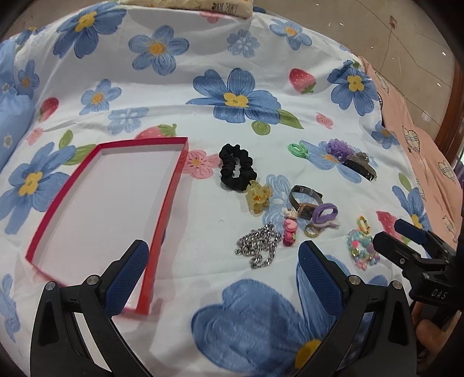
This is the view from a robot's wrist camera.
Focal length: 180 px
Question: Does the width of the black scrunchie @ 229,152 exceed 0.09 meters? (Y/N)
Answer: N.

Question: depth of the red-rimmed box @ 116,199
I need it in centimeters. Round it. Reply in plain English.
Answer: The range from the camera to the red-rimmed box @ 116,199 is 24 centimeters.

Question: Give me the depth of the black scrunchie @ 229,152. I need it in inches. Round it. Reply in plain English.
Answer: From where the picture was taken, the black scrunchie @ 229,152 is about 12 inches away.

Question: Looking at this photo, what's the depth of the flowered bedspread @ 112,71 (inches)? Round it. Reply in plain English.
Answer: The depth of the flowered bedspread @ 112,71 is 15 inches.

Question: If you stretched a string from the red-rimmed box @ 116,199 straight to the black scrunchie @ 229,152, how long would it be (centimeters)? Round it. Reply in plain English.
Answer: A string stretched from the red-rimmed box @ 116,199 to the black scrunchie @ 229,152 would measure 20 centimeters.

